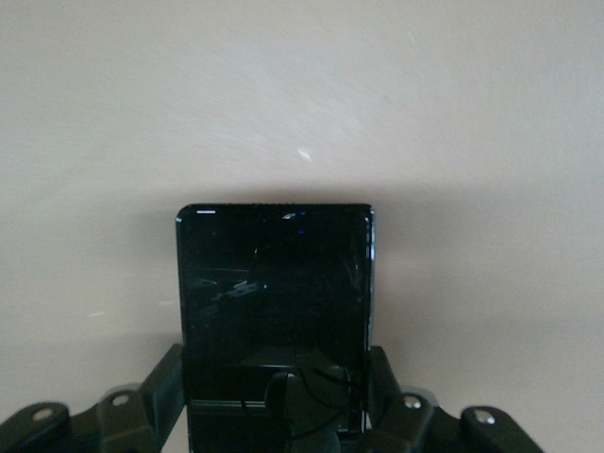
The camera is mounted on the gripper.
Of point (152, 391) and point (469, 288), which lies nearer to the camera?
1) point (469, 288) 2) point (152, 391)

2)

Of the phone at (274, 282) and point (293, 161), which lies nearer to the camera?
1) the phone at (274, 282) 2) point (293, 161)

1)

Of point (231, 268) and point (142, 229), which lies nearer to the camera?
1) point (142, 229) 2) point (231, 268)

2)

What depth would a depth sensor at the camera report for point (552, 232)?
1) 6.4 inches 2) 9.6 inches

1)

